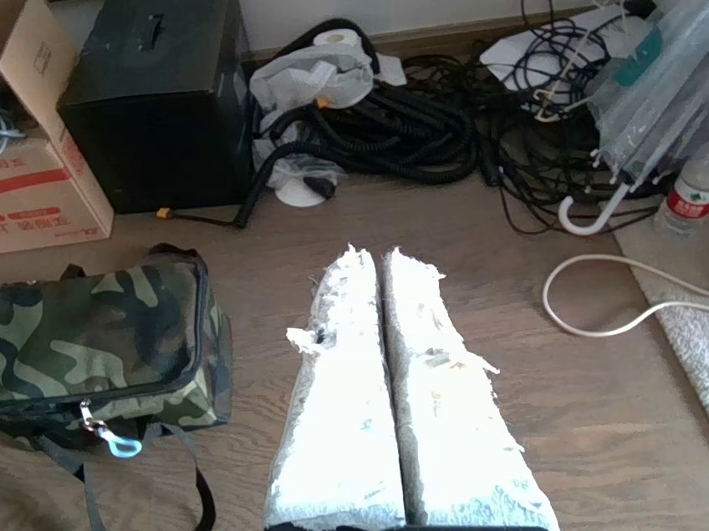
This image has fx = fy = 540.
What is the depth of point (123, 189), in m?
1.018
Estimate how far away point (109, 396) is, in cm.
66.4
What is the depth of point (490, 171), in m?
1.017
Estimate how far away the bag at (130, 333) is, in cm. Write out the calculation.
Real span ~ 33.2 cm
Endpoints: (26, 440), (201, 261)
Span in the image = sqrt((201 - 26)**2 + (440 - 261)**2) = 250 px
Depth = focal length * real span / span in the image = 540 * 33.2 / 250 = 71.7 cm
